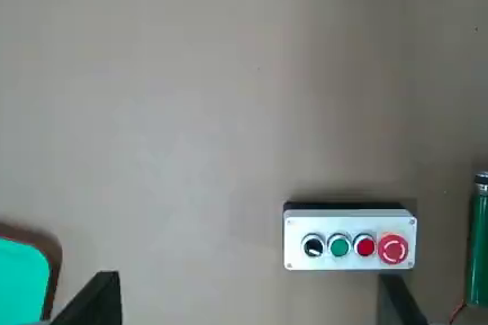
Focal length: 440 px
Q1. From fingertips to the red button at (394, 245), what's the distance in mm? Leave out the unit.
A1. 429

Q2. Does the white control box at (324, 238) lie left or right of the jaws?
A2. right

Q3. From the tips of the fingers, how far forward along the approach axis is the white control box in mm? Leave out the unit.
A3. 390

